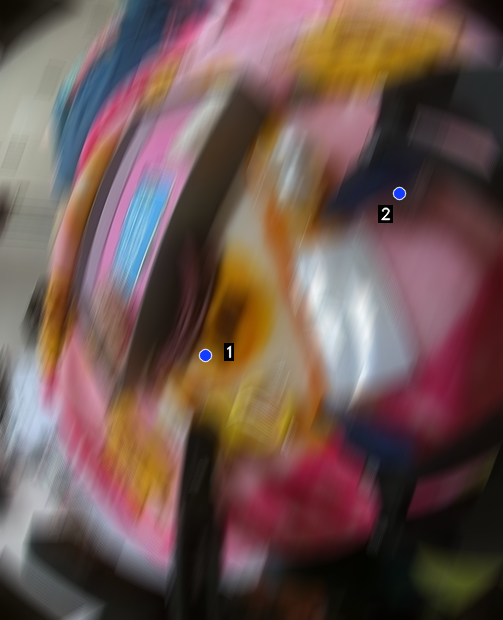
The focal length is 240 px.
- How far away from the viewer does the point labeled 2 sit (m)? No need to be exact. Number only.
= 0.09
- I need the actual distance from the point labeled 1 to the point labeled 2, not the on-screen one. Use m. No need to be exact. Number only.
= 0.16
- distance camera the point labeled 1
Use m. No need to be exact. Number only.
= 0.17
